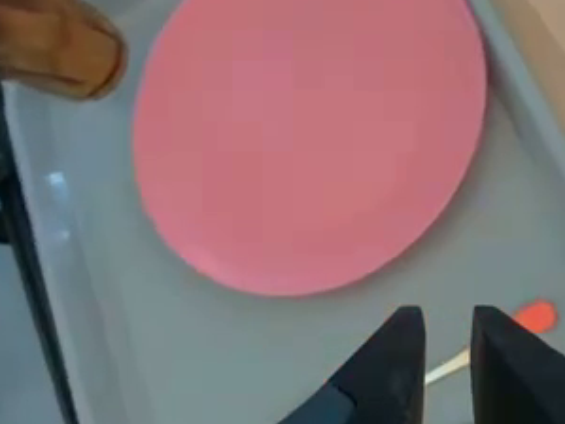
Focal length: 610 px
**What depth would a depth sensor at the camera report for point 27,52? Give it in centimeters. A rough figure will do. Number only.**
41

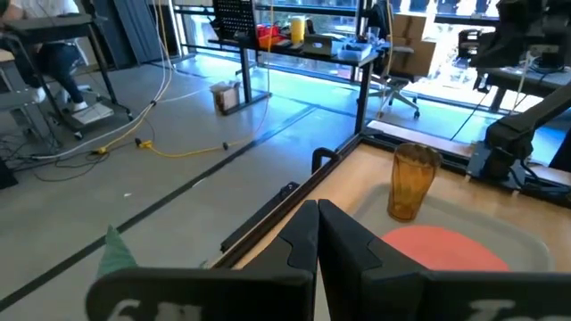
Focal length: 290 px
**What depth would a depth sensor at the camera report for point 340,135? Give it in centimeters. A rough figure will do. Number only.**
269

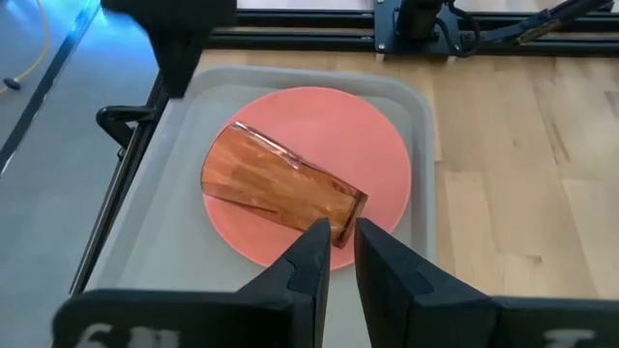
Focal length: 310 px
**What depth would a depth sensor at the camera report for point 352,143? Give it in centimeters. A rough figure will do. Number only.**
40

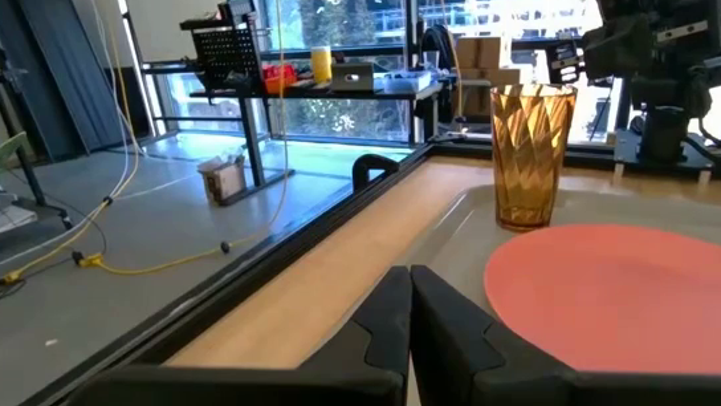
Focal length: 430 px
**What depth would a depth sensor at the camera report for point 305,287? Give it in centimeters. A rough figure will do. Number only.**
42

